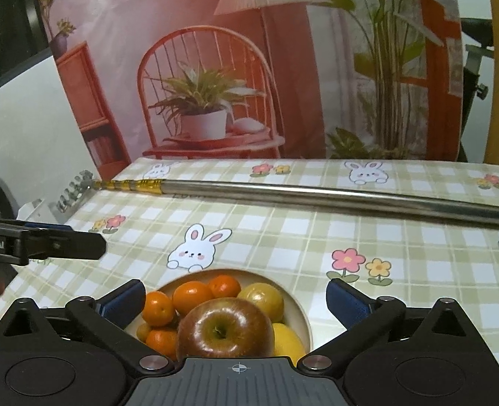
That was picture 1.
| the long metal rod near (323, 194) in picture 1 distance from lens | 443 mm. |
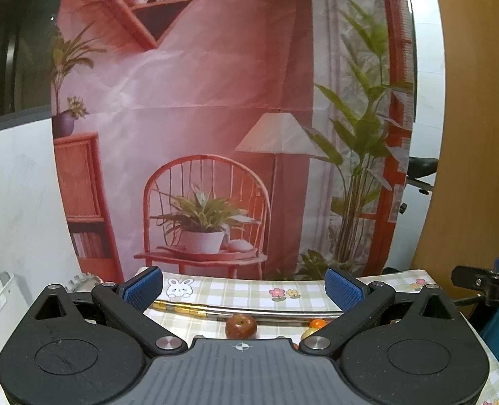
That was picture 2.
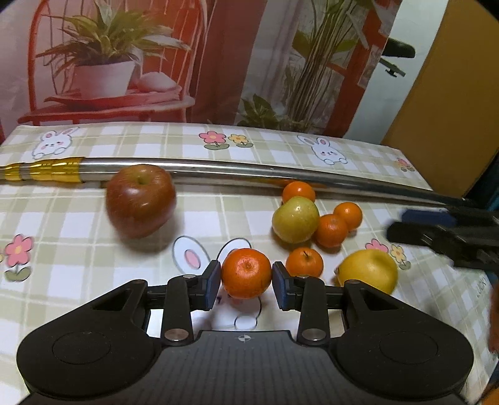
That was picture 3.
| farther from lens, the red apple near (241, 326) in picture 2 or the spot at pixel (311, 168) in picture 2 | The spot at pixel (311, 168) in picture 2. |
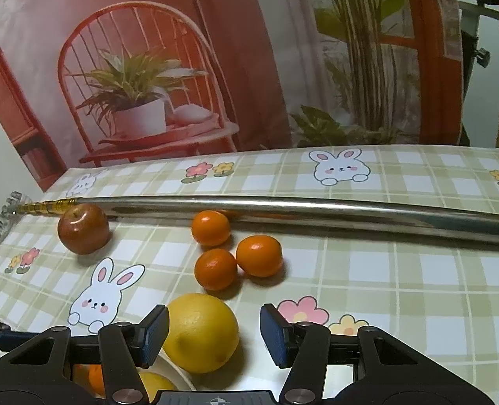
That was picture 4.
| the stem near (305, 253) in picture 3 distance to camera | 213 mm. |
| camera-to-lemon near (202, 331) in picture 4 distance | 188 mm. |
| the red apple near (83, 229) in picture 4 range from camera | 345 mm. |
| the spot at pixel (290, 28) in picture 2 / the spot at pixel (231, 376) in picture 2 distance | 851 mm. |
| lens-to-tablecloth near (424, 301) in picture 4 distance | 216 mm. |
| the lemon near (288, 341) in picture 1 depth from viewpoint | 226 mm. |
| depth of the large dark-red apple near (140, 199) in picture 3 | 180 mm. |
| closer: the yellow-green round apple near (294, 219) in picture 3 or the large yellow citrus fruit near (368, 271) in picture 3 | The large yellow citrus fruit. |
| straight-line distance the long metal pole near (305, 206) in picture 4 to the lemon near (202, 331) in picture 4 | 172 mm. |
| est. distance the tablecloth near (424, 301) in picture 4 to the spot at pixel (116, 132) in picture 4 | 816 mm. |
